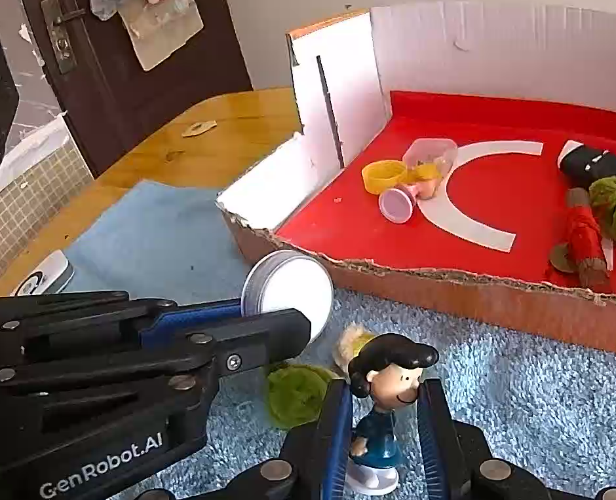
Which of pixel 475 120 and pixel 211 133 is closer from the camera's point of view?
pixel 475 120

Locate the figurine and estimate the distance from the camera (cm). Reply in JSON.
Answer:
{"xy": [385, 409], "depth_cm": 10.7}

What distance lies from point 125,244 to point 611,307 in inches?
13.21

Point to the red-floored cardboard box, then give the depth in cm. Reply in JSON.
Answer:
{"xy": [516, 291], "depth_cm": 11.9}

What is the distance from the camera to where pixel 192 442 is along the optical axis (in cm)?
9.0

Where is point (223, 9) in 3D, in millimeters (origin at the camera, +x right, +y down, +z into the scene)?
(-387, -985, 1429)

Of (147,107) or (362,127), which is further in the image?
(147,107)

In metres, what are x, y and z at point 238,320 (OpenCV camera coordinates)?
(-0.024, 0.023, 0.134)

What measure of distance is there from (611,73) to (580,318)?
0.702ft

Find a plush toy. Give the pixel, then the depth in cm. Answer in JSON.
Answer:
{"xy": [297, 392], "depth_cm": 13.8}

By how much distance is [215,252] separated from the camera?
26.7cm

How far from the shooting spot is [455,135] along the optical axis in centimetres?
29.6

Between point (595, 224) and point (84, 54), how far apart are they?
1.35m

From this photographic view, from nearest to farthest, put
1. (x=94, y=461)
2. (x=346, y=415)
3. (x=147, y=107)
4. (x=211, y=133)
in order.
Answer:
(x=94, y=461) < (x=346, y=415) < (x=211, y=133) < (x=147, y=107)

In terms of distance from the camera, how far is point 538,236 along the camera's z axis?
18.9cm

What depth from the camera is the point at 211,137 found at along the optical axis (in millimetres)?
469

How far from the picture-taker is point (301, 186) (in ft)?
0.89

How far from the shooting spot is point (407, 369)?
10.7cm

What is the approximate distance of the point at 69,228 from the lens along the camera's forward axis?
16.49 inches

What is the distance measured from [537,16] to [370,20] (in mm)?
133
